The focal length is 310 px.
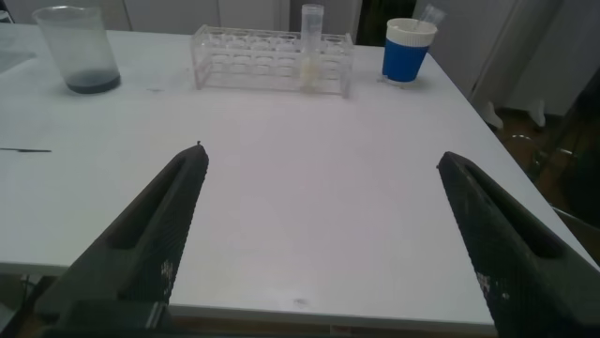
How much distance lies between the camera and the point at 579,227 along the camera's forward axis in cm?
123.2

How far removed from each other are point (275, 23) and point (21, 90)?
0.796 metres

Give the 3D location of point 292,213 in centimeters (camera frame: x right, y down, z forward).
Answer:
(-0.6, 4.0, 29.4)

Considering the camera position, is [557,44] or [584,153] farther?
[557,44]

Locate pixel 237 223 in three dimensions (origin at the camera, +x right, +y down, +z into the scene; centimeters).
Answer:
(-5.6, 4.8, 28.1)

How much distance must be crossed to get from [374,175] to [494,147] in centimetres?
18.2

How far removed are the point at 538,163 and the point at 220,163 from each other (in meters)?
1.144

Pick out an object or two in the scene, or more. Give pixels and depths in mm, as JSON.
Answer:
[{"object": "white tube", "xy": [311, 47], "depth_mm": 447}]

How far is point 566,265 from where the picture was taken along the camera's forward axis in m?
0.071

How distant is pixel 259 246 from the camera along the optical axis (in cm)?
26.4

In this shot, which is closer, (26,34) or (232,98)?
(232,98)

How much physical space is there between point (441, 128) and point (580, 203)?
1.330m

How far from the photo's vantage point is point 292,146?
0.375 m

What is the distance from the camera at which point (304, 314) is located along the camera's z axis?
0.726 ft

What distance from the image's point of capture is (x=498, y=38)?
4.521ft

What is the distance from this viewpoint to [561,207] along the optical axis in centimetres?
130.6

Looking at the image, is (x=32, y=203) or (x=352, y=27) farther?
(x=352, y=27)

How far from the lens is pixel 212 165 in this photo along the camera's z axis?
1.122 feet
